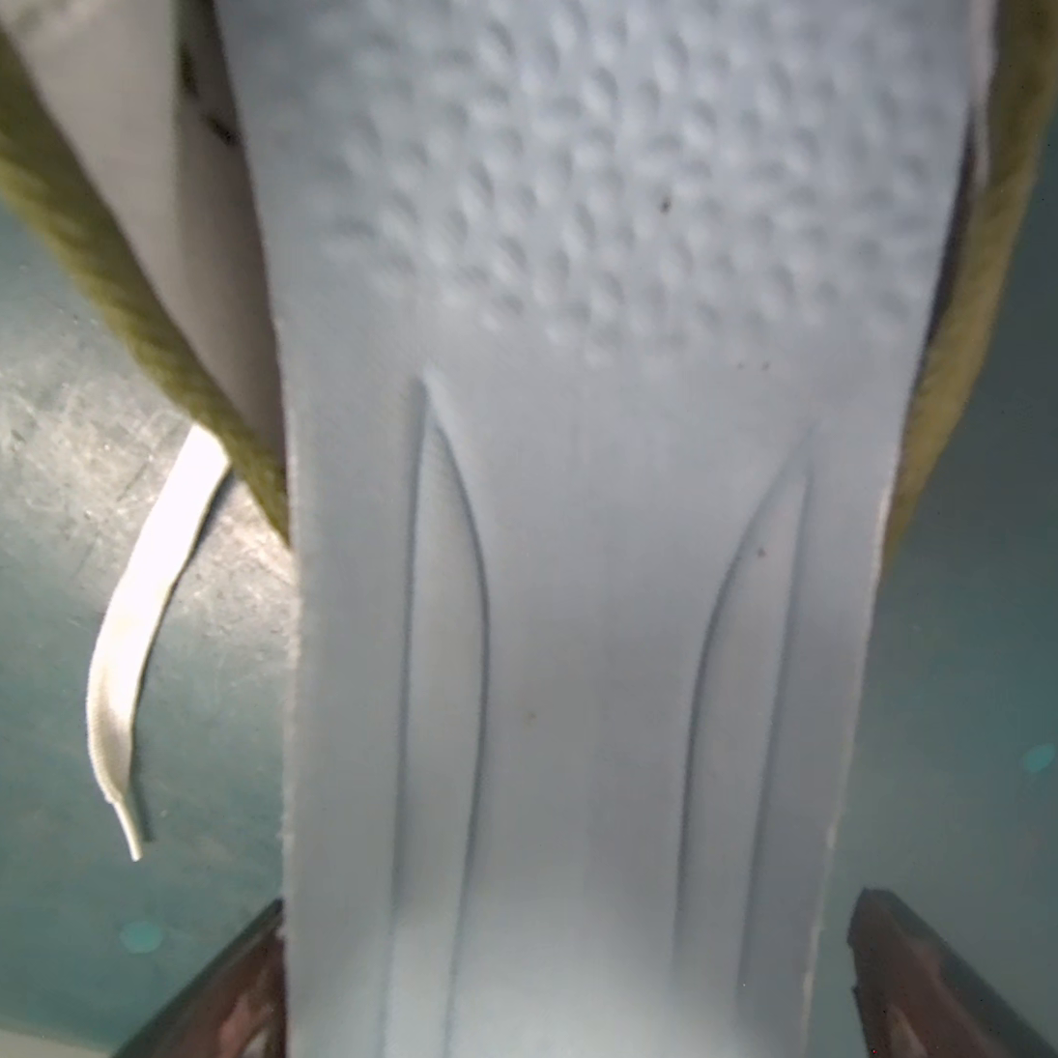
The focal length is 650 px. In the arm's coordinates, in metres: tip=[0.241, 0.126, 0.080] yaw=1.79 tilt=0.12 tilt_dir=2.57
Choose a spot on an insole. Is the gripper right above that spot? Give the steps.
Insole: at (607, 214)
Where the gripper would land: (542, 662)
Error right in the picture ≈ 0.004 m
Error up in the picture ≈ 0.089 m
Picture right, in the arm's axes = (cos(yaw), sin(yaw)) = (cos(1.79), sin(1.79)) = (-0.217, 0.976)
Picture up, in the arm's axes = (-sin(yaw), cos(yaw)) = (-0.976, -0.217)
Move = error right × picture right + error up × picture up = 0.004 × (-0.217, 0.976) + 0.089 × (-0.976, -0.217) = (-0.088, -0.015) m
Target = tip + move = (0.241, 0.126) + (-0.088, -0.015) = (0.153, 0.111) m
Length of the move = √((-0.088)² + (-0.015)²) = 0.089 m
Lined up (within 0.02 m)? 0.089 ≥ 0.02, so no
